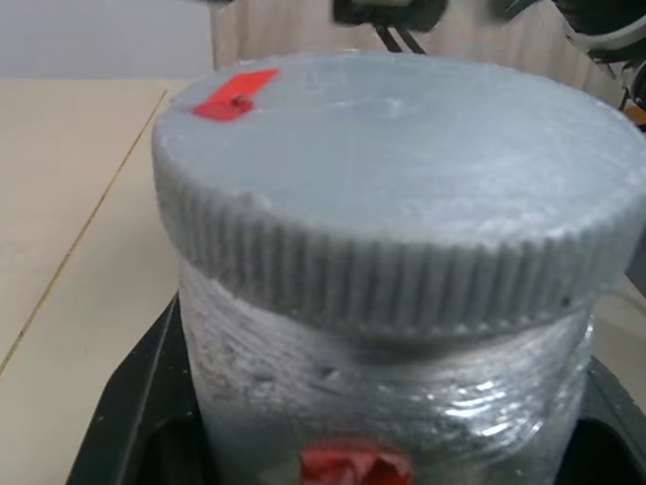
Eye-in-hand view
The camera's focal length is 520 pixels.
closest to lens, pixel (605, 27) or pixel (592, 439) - Pixel (592, 439).
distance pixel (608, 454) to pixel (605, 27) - 279 millimeters.
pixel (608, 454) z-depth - 64 millimeters.
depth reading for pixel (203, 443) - 62 millimeters.
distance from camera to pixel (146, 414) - 59 millimeters.
